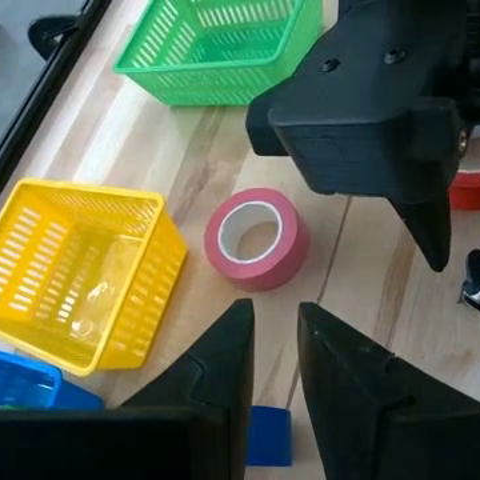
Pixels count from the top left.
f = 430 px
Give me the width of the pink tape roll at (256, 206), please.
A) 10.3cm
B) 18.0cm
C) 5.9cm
C)
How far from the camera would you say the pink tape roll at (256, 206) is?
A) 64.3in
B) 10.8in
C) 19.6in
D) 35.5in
B)
